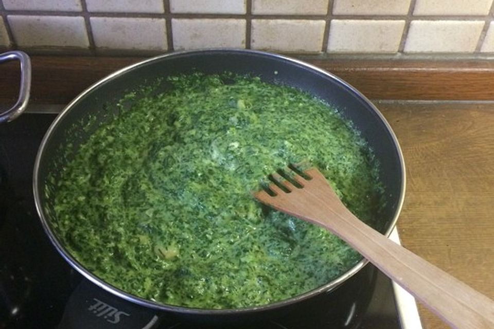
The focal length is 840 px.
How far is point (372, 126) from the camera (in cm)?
71.7
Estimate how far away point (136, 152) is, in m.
0.728
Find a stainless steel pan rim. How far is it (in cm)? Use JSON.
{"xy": [205, 310], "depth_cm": 55.7}
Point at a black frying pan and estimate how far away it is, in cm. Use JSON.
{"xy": [218, 65], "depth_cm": 75.5}
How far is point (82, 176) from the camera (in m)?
0.709
